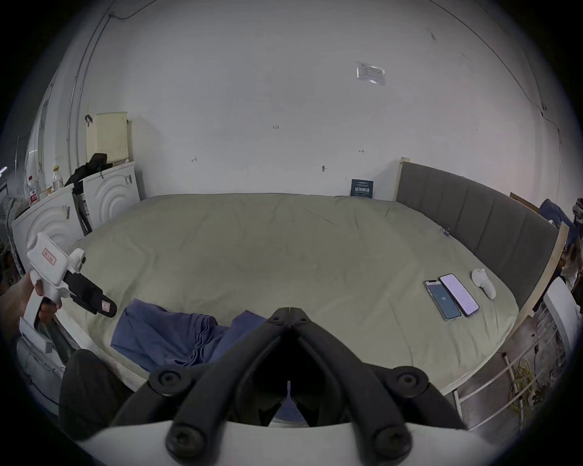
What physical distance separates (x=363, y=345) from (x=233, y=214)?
713mm

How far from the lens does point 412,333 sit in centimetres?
26.0

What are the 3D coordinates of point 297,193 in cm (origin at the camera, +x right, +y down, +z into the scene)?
(4.1, -29.1, 123.3)

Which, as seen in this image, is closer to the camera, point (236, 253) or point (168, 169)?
point (236, 253)

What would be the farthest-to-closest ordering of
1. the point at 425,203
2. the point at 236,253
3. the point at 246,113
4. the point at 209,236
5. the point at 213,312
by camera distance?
the point at 246,113 > the point at 425,203 > the point at 209,236 > the point at 236,253 > the point at 213,312

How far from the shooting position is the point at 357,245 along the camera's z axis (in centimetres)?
55.2

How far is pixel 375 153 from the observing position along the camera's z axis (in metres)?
1.079

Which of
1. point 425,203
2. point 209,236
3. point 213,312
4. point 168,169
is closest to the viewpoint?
point 213,312

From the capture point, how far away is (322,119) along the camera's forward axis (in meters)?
0.993

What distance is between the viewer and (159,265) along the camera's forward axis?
41.6cm

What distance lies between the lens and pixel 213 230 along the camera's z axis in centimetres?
61.7

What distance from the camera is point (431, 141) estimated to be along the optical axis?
38.53 inches

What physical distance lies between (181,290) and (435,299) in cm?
63.9

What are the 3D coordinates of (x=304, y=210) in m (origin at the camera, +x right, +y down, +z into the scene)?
(0.064, -0.111, 0.835)

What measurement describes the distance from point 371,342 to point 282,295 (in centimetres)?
21.1

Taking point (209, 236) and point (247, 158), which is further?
point (247, 158)

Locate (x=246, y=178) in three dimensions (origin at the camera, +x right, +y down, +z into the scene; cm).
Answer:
(-32.5, -40.0, 118.6)

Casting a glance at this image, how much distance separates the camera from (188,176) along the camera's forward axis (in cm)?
117.2

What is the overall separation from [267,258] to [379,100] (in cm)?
130.6

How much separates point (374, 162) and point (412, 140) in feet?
1.312

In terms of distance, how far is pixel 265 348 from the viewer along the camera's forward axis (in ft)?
0.217

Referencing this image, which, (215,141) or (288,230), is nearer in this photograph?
(288,230)

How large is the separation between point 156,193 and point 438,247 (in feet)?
6.459
